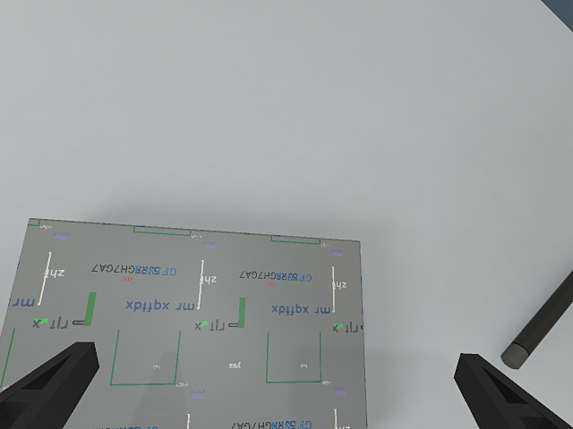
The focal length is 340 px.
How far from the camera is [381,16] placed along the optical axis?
227 millimetres

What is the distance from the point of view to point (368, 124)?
0.201 metres

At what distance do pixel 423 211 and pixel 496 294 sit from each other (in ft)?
0.195

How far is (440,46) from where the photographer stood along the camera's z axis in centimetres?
23.1

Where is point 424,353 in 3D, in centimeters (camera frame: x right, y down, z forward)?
(6.8, 6.9, 17.0)

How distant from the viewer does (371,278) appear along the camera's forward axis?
175 mm

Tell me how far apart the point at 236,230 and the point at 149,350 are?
0.065 meters

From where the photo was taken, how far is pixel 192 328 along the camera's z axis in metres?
0.127

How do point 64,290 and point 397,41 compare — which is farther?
point 397,41

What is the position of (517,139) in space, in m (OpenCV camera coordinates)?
(0.149, -0.048, 0.222)

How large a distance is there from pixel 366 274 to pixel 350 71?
0.402 feet

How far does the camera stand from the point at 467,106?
0.725 feet

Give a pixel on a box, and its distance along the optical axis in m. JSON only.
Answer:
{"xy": [193, 325], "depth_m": 0.128}

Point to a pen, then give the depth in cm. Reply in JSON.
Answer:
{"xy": [539, 325], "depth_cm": 17.9}

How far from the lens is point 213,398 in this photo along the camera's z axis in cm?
12.2

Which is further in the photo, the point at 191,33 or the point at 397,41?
the point at 397,41

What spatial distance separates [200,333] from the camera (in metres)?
0.127

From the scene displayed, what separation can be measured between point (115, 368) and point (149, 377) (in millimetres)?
12

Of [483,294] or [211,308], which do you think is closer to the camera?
[211,308]
